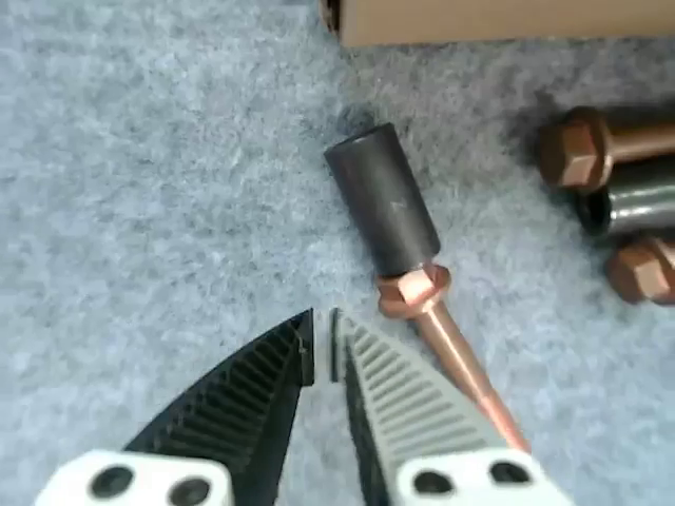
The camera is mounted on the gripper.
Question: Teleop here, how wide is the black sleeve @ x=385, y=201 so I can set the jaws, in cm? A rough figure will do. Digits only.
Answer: 2

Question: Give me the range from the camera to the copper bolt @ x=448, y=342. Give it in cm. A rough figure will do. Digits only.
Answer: 13

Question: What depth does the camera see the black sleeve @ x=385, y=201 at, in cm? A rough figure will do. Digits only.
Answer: 11

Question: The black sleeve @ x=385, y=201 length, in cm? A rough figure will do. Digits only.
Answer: 4

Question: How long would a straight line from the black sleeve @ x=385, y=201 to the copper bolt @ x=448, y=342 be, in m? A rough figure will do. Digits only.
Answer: 0.04

